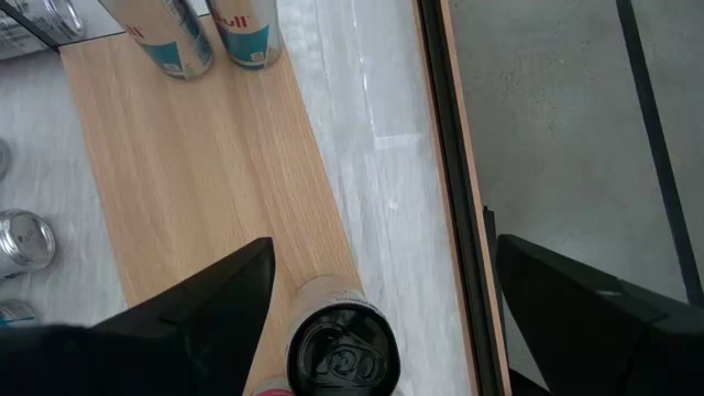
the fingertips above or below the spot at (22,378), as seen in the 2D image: Above
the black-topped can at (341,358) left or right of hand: Left
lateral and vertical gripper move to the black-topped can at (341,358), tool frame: Left by 1.4 cm; down by 7.0 cm
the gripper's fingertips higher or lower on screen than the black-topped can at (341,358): Higher
